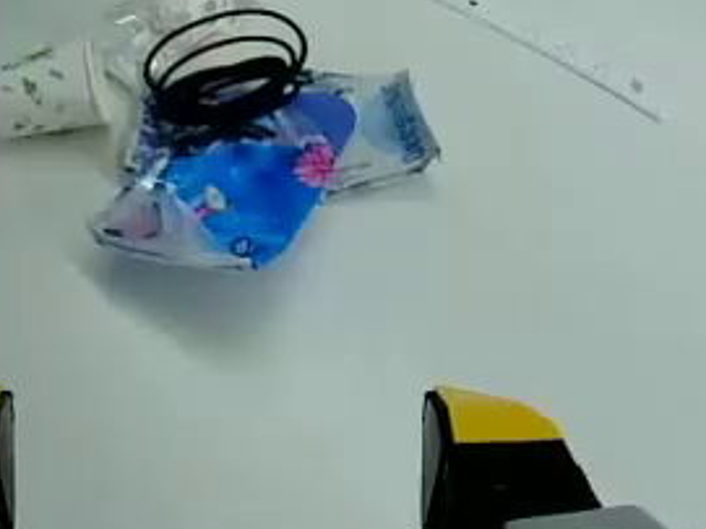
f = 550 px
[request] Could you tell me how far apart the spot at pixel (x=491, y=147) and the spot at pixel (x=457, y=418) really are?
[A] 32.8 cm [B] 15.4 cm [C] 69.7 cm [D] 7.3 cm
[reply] A
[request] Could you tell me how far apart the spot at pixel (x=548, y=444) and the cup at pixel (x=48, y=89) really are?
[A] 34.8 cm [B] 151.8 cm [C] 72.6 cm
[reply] A
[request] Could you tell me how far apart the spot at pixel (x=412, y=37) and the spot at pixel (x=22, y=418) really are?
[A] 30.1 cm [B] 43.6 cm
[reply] B
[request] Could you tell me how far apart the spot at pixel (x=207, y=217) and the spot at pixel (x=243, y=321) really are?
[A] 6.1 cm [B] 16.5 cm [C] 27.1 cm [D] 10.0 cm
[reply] A
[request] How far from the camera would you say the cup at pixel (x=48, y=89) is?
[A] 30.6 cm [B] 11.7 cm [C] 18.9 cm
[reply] A
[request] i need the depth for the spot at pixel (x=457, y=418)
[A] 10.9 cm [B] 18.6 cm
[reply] A
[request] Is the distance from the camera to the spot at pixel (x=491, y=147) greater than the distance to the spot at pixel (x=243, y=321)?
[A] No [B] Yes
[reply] B
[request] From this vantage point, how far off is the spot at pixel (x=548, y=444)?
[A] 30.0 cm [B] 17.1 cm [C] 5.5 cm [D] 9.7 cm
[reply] D
